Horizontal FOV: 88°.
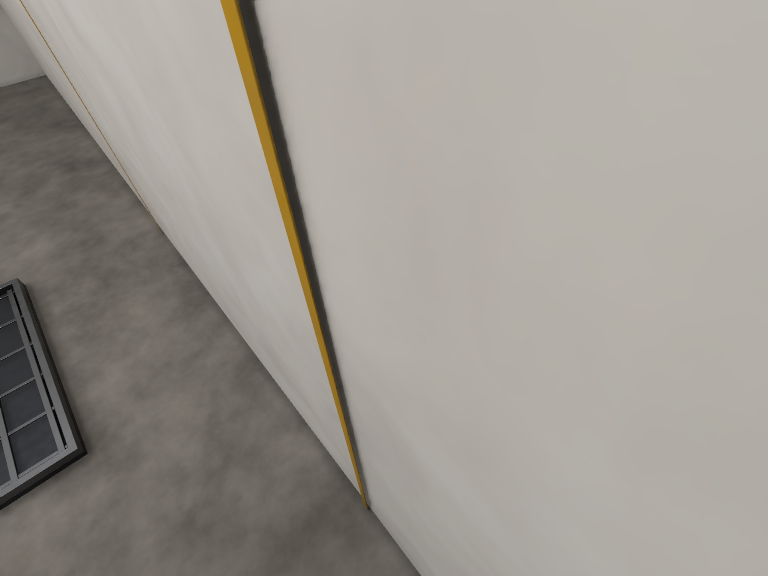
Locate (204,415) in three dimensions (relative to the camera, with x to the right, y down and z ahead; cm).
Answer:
(-77.9, 55.3, 173.1)

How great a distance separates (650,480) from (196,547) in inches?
66.09

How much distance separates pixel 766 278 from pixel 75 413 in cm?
226.1

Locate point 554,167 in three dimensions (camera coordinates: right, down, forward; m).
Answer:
(0.065, -0.046, 0.153)

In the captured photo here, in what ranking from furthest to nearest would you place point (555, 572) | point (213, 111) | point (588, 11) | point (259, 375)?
point (259, 375) > point (213, 111) > point (555, 572) > point (588, 11)

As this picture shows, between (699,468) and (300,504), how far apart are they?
1.585 meters

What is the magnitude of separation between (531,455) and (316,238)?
269 millimetres

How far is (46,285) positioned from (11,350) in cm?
44.3

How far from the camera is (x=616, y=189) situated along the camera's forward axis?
0.139 meters

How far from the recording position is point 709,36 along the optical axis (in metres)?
0.100

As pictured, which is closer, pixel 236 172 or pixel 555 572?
pixel 555 572

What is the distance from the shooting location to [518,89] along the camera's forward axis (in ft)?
0.484

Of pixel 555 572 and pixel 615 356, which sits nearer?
pixel 615 356

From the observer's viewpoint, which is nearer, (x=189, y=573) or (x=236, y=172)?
(x=236, y=172)

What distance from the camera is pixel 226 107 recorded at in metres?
0.403

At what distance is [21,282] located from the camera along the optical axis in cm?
219.0

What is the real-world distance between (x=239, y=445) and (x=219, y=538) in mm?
328

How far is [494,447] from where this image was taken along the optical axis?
33.3cm

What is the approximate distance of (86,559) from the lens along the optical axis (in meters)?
1.408

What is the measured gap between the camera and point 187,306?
2110mm

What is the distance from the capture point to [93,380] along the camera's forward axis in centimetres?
184.9

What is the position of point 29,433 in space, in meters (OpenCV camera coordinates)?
(-1.481, 0.608, 1.667)

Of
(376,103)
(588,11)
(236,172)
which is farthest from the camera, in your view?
(236,172)
